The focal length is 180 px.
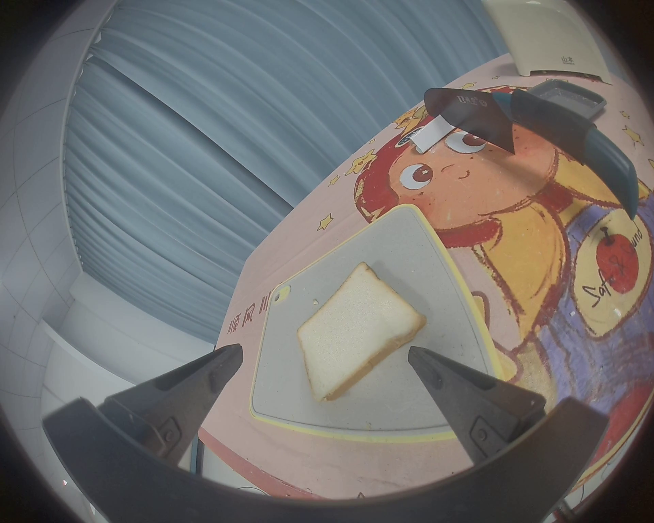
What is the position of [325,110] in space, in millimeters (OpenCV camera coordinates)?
(-8, -725, 687)

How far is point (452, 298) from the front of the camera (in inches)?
3.86

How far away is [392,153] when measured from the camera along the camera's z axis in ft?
0.875

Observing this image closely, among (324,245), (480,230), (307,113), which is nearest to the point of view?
(480,230)

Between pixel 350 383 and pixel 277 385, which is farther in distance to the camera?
pixel 277 385

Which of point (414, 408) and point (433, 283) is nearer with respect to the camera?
point (414, 408)

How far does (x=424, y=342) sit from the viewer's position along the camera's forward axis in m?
0.097

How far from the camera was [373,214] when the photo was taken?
21.6 centimetres

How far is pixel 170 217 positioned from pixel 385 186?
1.465m

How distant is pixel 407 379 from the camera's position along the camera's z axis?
91mm

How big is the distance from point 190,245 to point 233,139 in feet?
3.076

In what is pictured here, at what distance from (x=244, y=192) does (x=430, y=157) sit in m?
1.006

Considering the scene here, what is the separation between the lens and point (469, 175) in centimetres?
13.3

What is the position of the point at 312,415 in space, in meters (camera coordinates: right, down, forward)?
(-0.012, 0.130, 0.120)

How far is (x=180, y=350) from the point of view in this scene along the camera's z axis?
2243mm

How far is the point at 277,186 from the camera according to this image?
91.4cm

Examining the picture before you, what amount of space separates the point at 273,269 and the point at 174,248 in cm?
146.2
